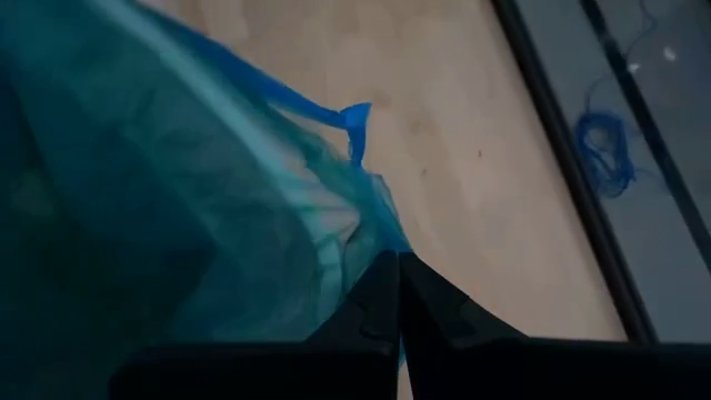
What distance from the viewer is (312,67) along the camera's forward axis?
16.10 inches

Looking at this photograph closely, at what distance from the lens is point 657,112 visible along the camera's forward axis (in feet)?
4.38

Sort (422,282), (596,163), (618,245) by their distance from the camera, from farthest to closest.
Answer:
(596,163) > (618,245) > (422,282)

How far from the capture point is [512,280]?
1.304ft

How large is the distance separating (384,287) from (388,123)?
34.9 cm

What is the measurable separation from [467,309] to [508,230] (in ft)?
1.21

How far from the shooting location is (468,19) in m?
0.45

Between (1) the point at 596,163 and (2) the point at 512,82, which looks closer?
(2) the point at 512,82

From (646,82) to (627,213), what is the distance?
0.52 m

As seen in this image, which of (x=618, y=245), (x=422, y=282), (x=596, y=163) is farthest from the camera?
(x=596, y=163)

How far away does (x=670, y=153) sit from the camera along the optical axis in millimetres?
1314

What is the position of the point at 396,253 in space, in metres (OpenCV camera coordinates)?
(0.010, 0.014, 0.099)

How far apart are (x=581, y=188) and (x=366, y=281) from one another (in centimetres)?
41.5

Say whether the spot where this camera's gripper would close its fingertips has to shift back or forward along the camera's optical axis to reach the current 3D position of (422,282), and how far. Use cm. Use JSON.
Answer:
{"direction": "back", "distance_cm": 3.0}

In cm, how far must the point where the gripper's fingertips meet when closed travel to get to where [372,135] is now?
30.9

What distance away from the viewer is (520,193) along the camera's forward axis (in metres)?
0.41

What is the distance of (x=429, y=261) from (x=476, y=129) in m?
0.16

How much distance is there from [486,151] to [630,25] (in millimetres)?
1465

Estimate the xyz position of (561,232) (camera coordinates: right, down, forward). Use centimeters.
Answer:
(23.4, 3.6, 41.4)

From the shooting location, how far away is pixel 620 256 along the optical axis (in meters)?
0.40

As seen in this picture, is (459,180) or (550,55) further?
(550,55)

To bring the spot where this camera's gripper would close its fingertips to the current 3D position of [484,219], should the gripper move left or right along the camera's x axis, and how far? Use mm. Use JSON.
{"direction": "right", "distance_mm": 131}

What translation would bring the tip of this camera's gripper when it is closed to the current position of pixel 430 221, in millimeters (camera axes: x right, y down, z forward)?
(68, 4, 287)

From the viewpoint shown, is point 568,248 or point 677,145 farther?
point 677,145

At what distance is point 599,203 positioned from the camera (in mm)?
407

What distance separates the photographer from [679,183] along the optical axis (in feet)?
4.26

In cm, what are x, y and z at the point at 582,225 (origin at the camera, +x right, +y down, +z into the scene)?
(26.1, 2.7, 41.8)
